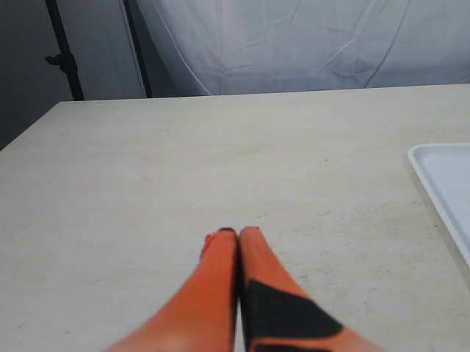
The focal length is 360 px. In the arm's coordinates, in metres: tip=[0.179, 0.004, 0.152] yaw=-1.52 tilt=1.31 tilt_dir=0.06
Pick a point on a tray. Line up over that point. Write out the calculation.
Tray: at (440, 172)
Spot straight below the gripper: below the picture
Offset right in the picture ≈ 0.248 m
Offset up in the picture ≈ 0.278 m
Picture right, in the arm's axes = (cos(yaw), sin(yaw)) = (cos(-1.52), sin(-1.52)) = (0.051, -0.999)
Picture up, in the arm's axes = (-sin(yaw), cos(yaw)) = (0.999, 0.051)
Move = offset right · picture right + offset up · picture up = 0.248 · (0.051, -0.999) + 0.278 · (0.999, 0.051) = (0.290, -0.234) m
Goal = tip + move = (0.179, 0.004) + (0.290, -0.234) = (0.469, -0.230) m
Length of the move = √(0.290² + (-0.234)²) = 0.373 m
Already lined up (within 0.02 m)? 0.373 ≥ 0.02, so no
